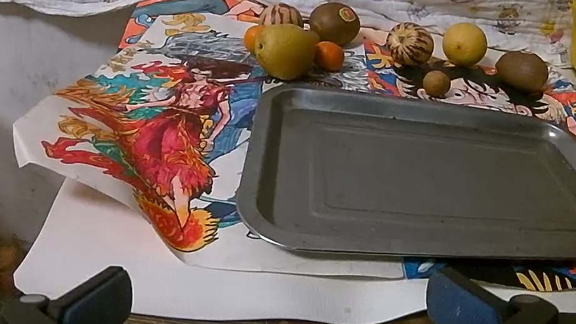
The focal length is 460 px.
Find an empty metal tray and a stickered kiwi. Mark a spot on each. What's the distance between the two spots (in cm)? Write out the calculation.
Empty metal tray: pixel (412, 176), depth ~ 32.8 cm
Stickered kiwi: pixel (334, 21), depth ~ 50.8 cm
Gap in the image plane ~ 17.3 cm
Depth gap = 50.8 - 32.8 = 18.0 cm
Straight-line distance = sqrt(gap in the image plane**2 + depth gap**2) = sqrt(17.3**2 + 18.0**2) = 25.0 cm
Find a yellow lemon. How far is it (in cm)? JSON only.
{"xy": [463, 43], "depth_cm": 50.4}
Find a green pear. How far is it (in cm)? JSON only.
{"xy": [286, 51], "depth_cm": 41.9}
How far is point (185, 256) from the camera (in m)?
0.252
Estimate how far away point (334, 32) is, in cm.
51.1
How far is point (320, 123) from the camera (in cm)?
38.0
